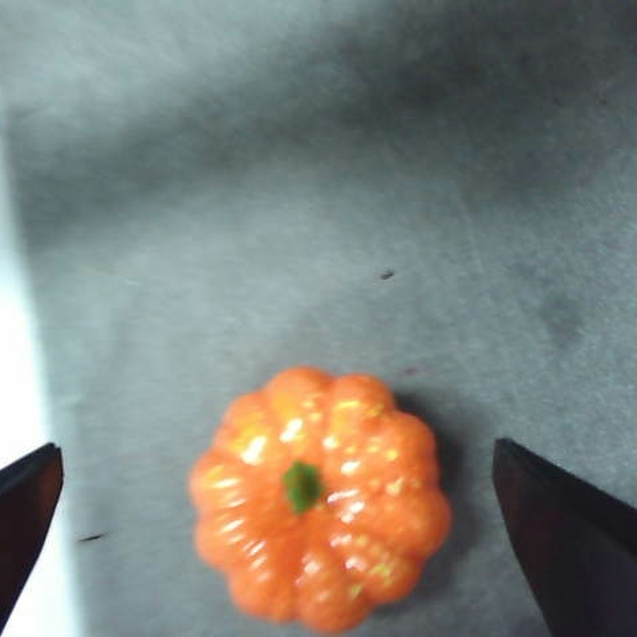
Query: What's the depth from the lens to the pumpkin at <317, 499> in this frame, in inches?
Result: 7.1 inches
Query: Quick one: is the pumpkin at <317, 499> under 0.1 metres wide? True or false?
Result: true
